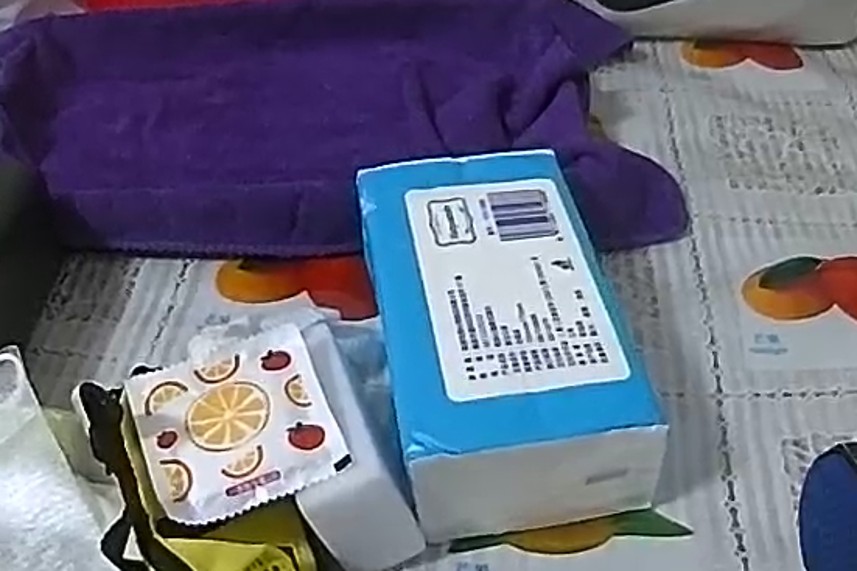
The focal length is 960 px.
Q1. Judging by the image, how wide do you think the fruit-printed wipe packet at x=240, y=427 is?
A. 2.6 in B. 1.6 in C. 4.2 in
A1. A. 2.6 in

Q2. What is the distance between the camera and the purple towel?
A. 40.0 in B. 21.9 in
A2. B. 21.9 in

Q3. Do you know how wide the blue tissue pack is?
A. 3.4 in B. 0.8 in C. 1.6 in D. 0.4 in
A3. A. 3.4 in

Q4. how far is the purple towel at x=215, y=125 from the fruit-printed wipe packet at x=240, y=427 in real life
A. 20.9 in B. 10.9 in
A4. B. 10.9 in

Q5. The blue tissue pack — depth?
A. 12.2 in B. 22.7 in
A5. A. 12.2 in

